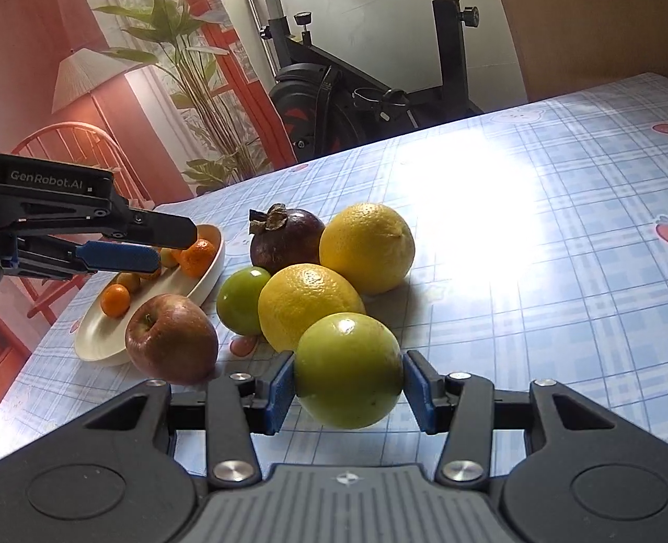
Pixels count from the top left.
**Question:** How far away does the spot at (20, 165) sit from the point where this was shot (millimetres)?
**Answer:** 117

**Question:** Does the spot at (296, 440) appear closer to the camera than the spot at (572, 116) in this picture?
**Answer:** Yes.

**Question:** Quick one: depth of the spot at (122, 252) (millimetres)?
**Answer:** 227

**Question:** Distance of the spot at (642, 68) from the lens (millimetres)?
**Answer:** 352

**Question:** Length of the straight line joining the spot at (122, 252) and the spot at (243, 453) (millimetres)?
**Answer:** 207

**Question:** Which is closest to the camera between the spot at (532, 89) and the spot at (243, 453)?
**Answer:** spot at (243, 453)

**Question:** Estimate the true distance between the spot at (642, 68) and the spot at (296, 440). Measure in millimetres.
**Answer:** 589

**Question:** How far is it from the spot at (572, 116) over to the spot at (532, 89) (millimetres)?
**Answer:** 199

